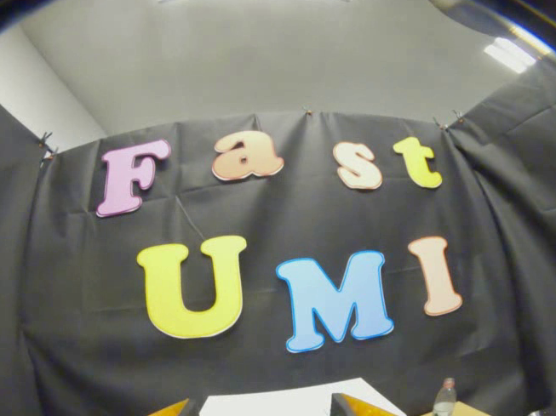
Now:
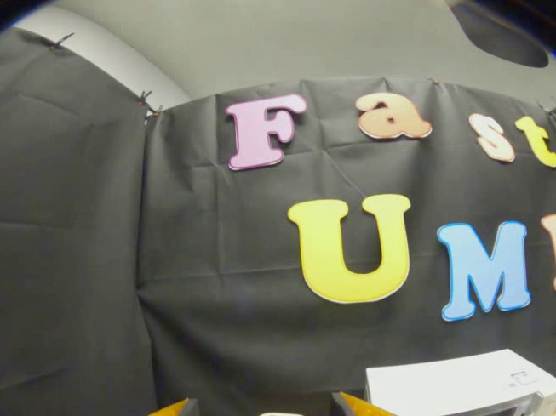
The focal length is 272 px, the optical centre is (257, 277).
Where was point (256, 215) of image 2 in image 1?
[114, 259]
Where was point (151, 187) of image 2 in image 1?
[36, 232]
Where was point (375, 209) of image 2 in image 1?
[212, 251]
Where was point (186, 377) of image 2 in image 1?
[68, 402]
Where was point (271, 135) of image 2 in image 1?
[134, 182]
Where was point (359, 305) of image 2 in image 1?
[199, 340]
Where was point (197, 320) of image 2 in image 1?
[66, 353]
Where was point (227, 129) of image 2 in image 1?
[100, 176]
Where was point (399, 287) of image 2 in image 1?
[233, 323]
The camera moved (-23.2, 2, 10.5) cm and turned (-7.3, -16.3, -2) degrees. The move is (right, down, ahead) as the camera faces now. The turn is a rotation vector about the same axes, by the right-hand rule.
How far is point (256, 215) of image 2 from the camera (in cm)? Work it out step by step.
Match in image 1: (114, 259)
Lens distortion: too large to triangulate
Depth by eye ≈ 79.2 cm
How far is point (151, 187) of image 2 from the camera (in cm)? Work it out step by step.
Match in image 1: (36, 232)
Lens distortion: too large to triangulate
Depth by eye ≈ 87.3 cm
